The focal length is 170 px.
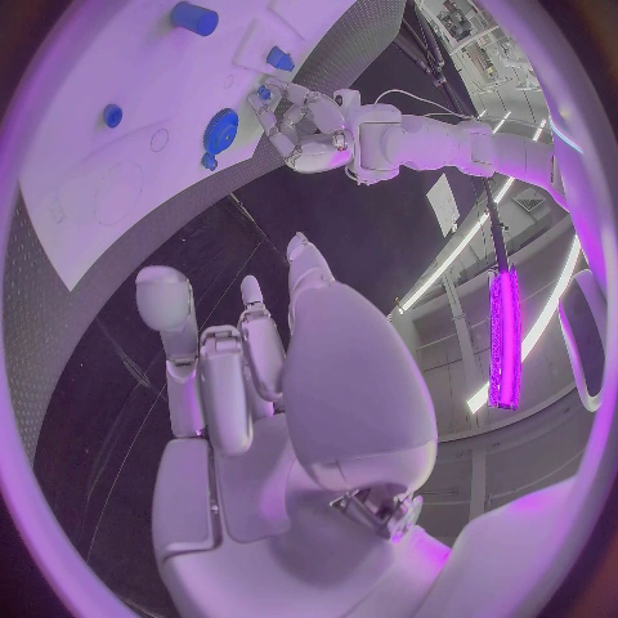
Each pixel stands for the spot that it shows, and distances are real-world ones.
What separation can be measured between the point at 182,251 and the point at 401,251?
3.971 feet

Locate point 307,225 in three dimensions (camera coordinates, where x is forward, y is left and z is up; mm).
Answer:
(952, -25, 381)

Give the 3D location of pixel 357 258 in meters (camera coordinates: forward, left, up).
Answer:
(1.004, -0.331, 0.247)

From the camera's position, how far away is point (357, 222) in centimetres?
92.6

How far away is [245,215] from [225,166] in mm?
711

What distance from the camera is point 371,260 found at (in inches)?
39.72

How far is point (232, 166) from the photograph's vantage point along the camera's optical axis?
0.303 metres

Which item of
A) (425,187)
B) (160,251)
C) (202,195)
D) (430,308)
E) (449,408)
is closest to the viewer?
(202,195)

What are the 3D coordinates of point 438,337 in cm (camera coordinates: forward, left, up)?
(213.5, -204.7, -35.1)

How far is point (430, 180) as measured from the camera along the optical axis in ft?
2.619

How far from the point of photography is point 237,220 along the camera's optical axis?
0.894m

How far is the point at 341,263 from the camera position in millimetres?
1026

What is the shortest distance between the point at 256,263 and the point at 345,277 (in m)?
0.542

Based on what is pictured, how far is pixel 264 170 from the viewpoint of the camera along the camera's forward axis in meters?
0.482

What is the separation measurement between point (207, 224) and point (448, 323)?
118.56 inches

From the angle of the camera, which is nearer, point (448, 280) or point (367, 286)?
point (367, 286)

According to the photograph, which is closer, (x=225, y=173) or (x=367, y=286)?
(x=225, y=173)

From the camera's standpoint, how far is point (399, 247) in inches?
37.93

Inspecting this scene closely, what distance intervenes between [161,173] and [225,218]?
774 mm

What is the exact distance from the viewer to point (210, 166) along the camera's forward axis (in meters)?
0.210

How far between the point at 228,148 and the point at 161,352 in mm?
676

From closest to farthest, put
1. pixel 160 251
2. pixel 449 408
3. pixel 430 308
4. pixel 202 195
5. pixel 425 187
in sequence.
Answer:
pixel 202 195
pixel 160 251
pixel 425 187
pixel 449 408
pixel 430 308

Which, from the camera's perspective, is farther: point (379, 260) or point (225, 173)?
point (379, 260)
